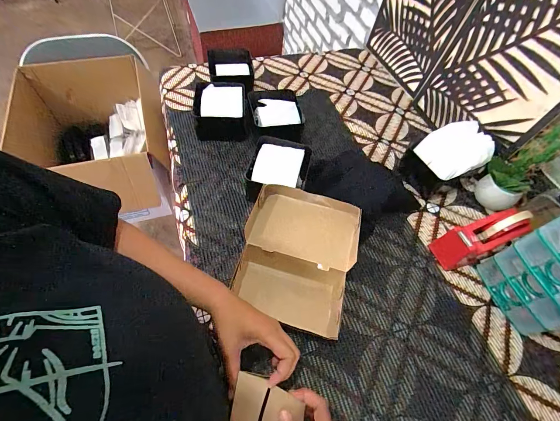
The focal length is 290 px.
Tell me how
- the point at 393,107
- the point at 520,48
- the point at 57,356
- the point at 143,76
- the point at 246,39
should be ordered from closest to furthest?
the point at 57,356 → the point at 520,48 → the point at 393,107 → the point at 143,76 → the point at 246,39

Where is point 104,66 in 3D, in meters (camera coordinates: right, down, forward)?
(-0.607, -0.498, 0.977)

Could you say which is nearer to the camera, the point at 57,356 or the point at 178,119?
the point at 57,356

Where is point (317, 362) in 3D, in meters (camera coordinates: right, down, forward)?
(0.059, 0.239, 0.461)

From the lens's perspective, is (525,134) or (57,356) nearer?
(57,356)

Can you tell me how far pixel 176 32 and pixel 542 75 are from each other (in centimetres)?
238.2

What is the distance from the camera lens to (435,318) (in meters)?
0.52

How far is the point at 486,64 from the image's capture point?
0.65m

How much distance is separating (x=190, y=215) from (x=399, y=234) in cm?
43.0

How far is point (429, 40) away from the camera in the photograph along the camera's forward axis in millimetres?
772

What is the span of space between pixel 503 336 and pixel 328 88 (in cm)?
72.0

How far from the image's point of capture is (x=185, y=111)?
746mm

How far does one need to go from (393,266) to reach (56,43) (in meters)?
1.33

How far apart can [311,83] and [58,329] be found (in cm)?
86.1

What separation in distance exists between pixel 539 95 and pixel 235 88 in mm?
622

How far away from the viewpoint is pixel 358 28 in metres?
1.16

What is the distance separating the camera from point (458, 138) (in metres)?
0.62

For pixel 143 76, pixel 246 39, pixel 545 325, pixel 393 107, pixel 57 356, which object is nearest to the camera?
pixel 57 356

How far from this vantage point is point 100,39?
1010 millimetres

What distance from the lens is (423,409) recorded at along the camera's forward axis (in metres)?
0.45

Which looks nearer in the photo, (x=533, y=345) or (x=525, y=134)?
(x=533, y=345)

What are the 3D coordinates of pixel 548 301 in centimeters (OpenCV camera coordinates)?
(41.6, 14.0, 46.6)

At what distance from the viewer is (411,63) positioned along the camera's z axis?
83.8 cm
